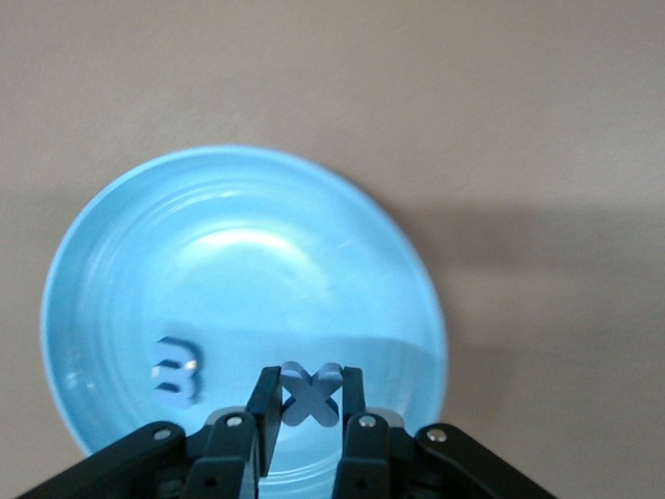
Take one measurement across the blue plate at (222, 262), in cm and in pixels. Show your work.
True span ≈ 18.8 cm
Opposite edges: (43, 307), (430, 280)
Apparent span = √((430 − 43)² + (307 − 280)²) = 388 px
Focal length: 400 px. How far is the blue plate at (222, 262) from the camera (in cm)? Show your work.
Depth = focal length × true span ÷ apparent span = 400 × 18.8 ÷ 388 = 19.4 cm
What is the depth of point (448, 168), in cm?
19.3
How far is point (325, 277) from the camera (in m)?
0.20
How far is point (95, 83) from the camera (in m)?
0.21
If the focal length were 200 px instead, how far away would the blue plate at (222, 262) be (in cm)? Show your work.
Depth = focal length × true span ÷ apparent span = 200 × 18.8 ÷ 388 = 9.7 cm
